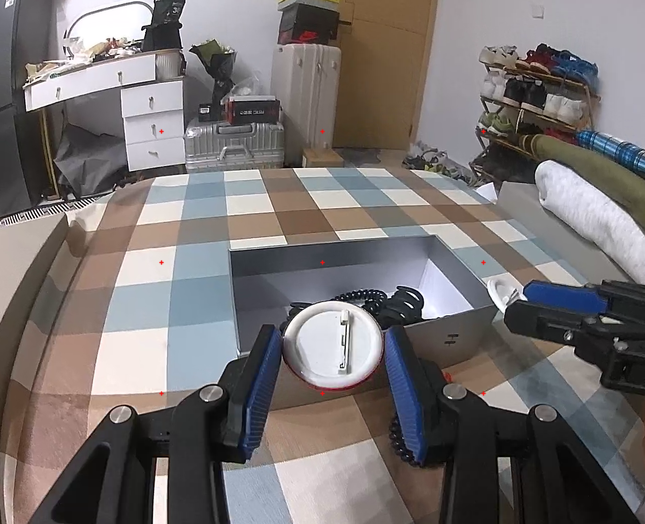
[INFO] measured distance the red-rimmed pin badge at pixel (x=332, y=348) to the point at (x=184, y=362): 143 millimetres.
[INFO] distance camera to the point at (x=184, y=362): 208 millimetres.
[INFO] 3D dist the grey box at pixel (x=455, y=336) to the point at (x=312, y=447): 119 millimetres.
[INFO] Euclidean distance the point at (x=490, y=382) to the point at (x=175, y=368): 242 millimetres.
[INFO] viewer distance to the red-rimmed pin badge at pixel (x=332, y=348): 122 millimetres.
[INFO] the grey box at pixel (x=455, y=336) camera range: 198 millimetres.
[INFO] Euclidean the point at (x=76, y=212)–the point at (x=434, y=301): 474 millimetres.
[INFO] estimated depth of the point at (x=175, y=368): 202 millimetres.
